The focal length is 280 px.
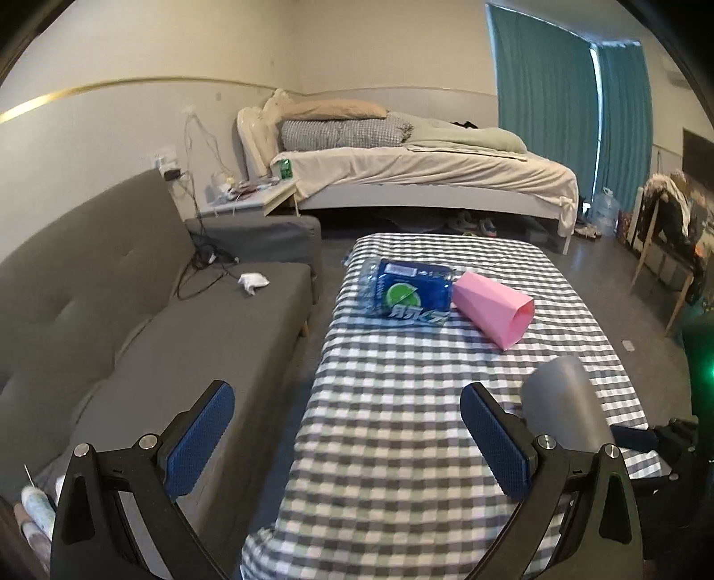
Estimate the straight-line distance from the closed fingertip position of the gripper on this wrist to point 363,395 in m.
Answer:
0.14

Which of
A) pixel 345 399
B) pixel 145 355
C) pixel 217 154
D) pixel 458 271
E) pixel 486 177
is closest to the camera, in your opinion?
pixel 345 399

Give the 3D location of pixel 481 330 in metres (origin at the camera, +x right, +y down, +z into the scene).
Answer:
(0.162, 0.030, 0.304)

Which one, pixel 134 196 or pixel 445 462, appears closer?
pixel 445 462

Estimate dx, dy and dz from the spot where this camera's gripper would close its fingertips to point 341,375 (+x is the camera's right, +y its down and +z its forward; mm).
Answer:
(-7, 38, 146)

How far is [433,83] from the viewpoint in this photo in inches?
82.07

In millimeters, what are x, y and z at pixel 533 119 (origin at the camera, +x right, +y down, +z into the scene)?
(2112, -2115, 2045)

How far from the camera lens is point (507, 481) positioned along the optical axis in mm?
62

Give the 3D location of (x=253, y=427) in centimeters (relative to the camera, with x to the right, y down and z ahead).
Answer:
(-19.9, 25.7, 51.3)

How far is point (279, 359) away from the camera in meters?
0.67

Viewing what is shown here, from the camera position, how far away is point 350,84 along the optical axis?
223.1cm

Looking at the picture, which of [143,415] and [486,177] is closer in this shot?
[143,415]

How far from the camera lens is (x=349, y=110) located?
4.793 feet

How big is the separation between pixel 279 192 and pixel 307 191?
36.2 cm

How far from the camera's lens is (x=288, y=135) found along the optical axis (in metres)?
1.53

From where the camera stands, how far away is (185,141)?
95.5 centimetres

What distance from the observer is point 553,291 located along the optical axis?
0.36 meters

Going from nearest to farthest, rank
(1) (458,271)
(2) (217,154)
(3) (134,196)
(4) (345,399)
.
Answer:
1. (4) (345,399)
2. (1) (458,271)
3. (3) (134,196)
4. (2) (217,154)

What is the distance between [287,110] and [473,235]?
154.2cm

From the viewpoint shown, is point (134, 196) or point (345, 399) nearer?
point (345, 399)

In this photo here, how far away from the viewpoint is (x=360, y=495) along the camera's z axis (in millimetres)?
176

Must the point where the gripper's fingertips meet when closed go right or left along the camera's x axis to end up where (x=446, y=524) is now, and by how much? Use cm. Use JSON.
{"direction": "right", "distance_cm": 7.4}

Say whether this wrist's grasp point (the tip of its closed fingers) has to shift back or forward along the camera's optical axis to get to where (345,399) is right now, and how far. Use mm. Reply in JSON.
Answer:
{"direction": "forward", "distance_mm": 123}

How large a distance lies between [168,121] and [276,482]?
1.41m

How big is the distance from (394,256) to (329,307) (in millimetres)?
649

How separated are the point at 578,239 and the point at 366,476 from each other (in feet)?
8.28

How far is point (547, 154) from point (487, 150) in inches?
69.64
